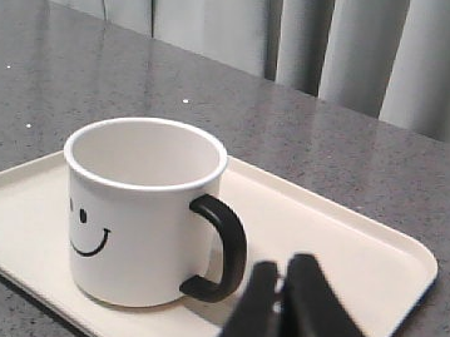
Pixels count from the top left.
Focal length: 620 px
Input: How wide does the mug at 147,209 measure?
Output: 9.2 cm
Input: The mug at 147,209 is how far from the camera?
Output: 32.6 cm
